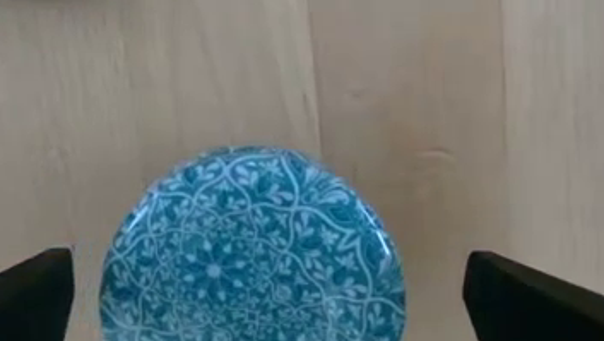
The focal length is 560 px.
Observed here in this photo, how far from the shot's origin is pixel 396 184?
0.491ft

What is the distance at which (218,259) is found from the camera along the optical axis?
0.103 meters

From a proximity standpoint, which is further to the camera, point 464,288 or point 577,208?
point 577,208

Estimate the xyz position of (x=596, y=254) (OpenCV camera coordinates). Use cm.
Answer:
(7.7, 2.2, 15.9)

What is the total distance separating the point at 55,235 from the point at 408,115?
0.320 feet

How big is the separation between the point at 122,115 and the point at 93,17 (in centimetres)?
2.5

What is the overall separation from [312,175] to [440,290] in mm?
69

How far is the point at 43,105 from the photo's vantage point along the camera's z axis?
13.6 centimetres

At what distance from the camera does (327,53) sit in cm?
14.3

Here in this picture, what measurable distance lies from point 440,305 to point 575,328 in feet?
0.241

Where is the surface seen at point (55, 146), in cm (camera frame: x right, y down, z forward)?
(-6.4, -0.6, 13.8)

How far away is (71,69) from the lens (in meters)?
0.136

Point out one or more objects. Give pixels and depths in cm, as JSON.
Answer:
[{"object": "teal-patterned holder", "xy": [252, 295], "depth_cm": 10.4}]

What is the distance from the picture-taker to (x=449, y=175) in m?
0.151

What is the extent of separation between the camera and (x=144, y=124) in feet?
0.459

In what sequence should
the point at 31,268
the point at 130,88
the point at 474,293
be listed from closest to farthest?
1. the point at 31,268
2. the point at 474,293
3. the point at 130,88

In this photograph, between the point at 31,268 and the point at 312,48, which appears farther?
the point at 312,48

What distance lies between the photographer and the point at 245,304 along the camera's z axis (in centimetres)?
10.4
